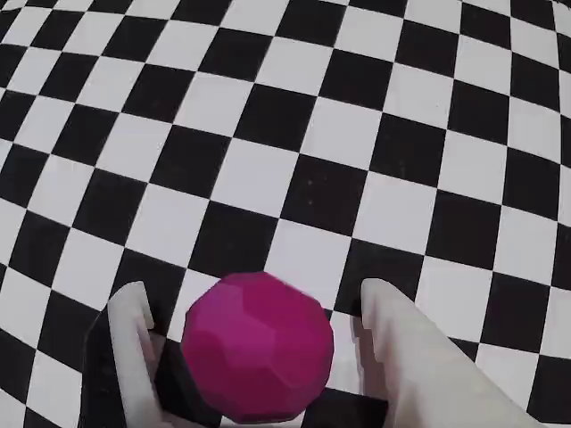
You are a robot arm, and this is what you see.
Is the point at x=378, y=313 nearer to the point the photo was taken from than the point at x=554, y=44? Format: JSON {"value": true}
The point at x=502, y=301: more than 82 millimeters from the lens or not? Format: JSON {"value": true}
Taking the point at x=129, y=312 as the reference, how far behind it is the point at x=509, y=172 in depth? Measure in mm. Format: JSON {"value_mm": 36}
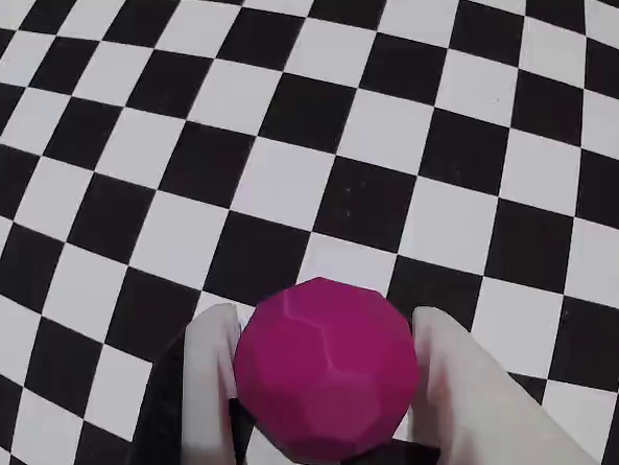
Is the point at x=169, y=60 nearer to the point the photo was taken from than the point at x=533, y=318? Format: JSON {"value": false}
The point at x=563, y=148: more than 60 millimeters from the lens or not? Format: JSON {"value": true}
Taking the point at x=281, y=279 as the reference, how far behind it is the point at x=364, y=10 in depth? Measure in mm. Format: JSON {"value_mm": 23}
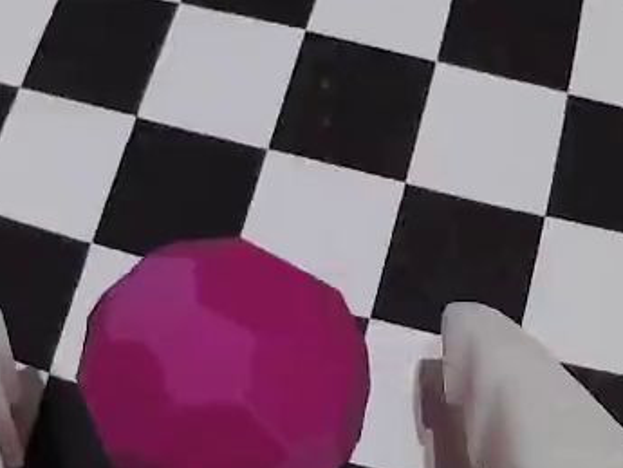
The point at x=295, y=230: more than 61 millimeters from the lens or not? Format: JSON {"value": true}
